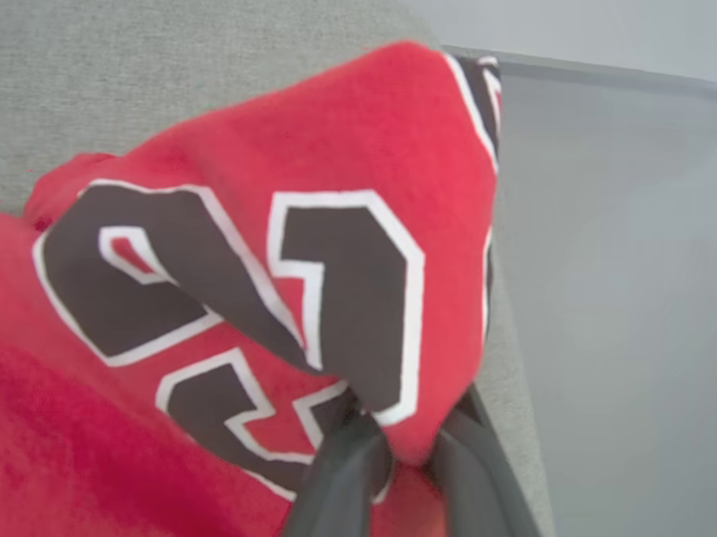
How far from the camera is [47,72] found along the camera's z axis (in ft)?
0.873

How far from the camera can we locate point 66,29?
28.2cm

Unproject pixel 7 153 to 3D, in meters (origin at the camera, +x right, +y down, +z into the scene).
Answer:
(-0.171, -0.056, 0.241)

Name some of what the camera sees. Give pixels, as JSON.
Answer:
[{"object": "garment", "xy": [190, 309]}, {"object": "floor", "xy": [648, 309]}]

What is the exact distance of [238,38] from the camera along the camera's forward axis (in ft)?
0.862

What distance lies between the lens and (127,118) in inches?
10.39

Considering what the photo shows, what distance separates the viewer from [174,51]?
0.908 feet

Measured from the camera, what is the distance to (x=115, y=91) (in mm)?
269

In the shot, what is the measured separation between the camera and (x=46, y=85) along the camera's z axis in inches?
10.33

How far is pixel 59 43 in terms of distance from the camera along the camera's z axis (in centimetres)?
27.7

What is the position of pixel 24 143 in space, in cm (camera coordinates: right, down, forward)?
(-16.6, -6.2, 24.5)
